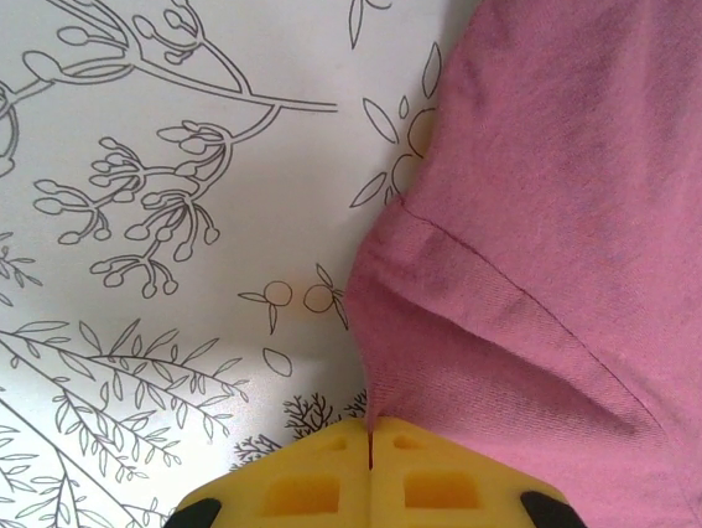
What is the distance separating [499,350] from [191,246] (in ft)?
0.24

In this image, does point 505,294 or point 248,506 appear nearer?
point 248,506

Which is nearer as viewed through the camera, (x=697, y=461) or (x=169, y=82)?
(x=169, y=82)

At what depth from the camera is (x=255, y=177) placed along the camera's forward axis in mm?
97

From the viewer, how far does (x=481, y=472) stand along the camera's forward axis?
0.229 ft

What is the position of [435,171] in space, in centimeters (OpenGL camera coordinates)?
(1.8, 2.0, -10.2)

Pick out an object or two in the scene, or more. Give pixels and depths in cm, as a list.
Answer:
- sleeve (555,215): 11.0 cm

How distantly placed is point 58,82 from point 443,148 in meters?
0.07

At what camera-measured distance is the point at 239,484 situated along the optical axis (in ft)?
0.22

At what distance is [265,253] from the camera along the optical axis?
4.01 inches

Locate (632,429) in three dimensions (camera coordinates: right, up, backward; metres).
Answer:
(0.077, -0.045, -0.129)

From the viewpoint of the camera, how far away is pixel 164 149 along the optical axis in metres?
0.09

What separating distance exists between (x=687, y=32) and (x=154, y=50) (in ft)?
0.37

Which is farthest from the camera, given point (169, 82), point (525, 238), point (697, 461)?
point (697, 461)

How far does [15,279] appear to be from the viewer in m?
0.09

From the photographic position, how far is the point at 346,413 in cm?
11.9

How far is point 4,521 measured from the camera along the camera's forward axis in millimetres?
106

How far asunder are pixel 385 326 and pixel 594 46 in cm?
7.4
